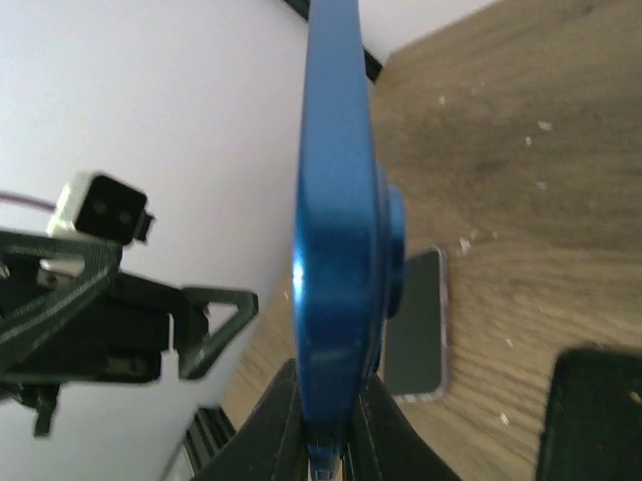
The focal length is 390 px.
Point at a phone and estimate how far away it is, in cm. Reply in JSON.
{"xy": [415, 345], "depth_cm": 36.6}
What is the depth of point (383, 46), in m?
0.746
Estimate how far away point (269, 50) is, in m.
0.698
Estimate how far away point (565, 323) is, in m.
0.282
